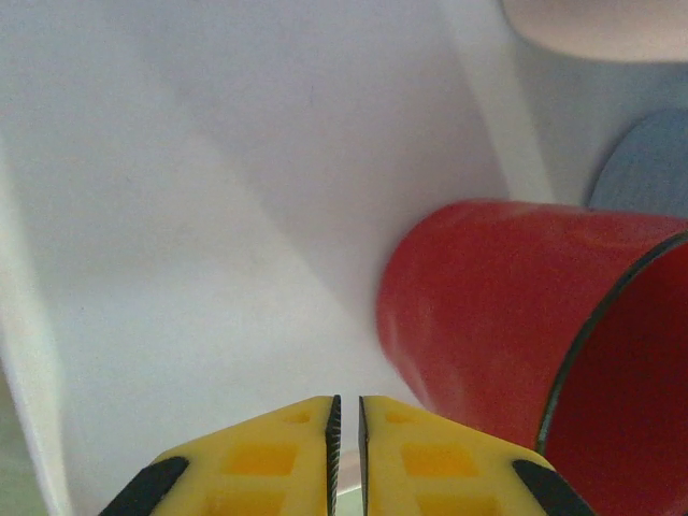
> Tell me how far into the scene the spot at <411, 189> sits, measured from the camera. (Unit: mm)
156 mm.
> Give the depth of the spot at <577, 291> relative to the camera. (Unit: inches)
3.4 in.
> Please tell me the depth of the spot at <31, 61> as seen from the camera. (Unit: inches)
4.2 in.
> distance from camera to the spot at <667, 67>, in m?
0.188 m.
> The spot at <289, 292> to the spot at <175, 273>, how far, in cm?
3.8 cm.
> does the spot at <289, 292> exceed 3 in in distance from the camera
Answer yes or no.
Yes.
